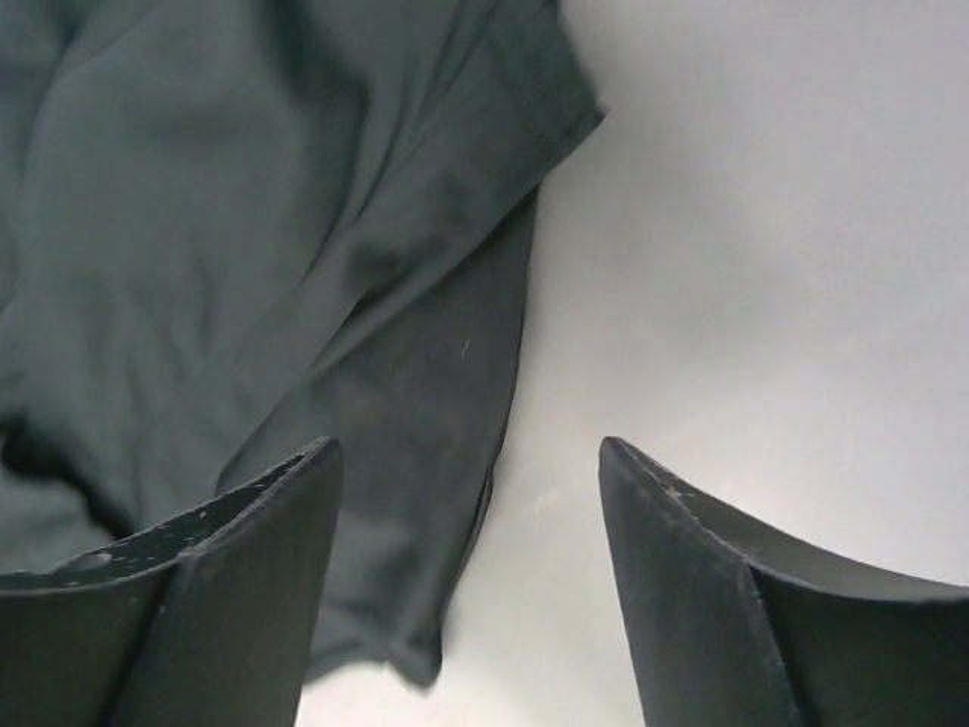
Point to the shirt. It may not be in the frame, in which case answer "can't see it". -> (274, 227)
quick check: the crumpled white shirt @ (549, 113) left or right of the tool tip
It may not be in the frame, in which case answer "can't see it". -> can't see it
